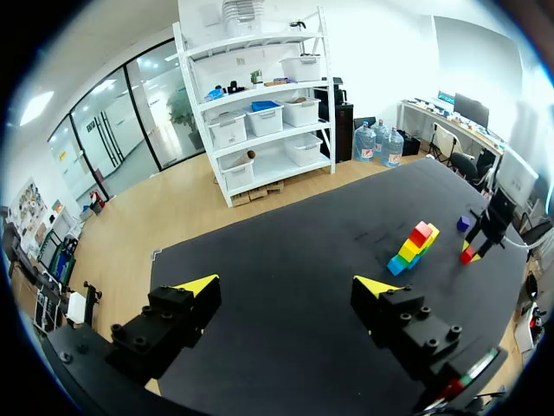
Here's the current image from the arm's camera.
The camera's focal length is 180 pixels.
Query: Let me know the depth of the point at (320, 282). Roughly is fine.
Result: 33 centimeters
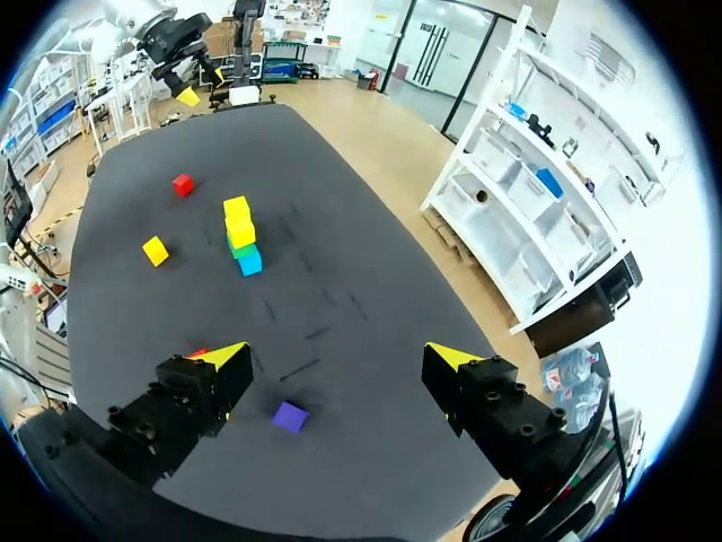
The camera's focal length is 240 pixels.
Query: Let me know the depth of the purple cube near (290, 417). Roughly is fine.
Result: 22 centimeters
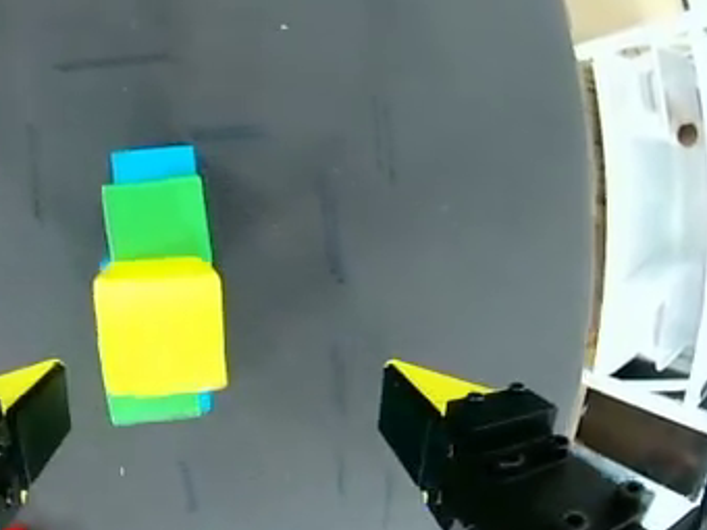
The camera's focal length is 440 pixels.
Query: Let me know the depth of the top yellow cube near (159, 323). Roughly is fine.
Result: 9 centimeters
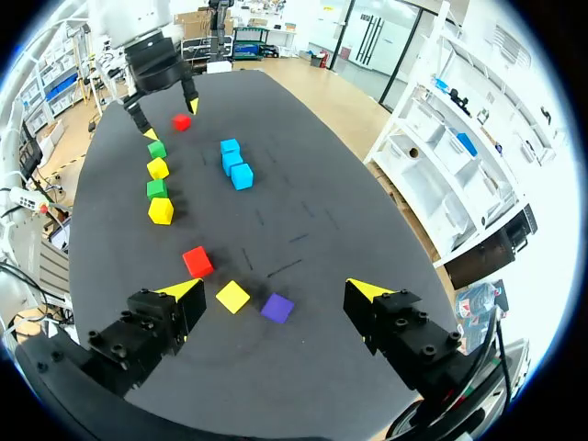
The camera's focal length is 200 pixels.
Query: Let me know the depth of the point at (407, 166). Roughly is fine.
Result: 132 centimeters
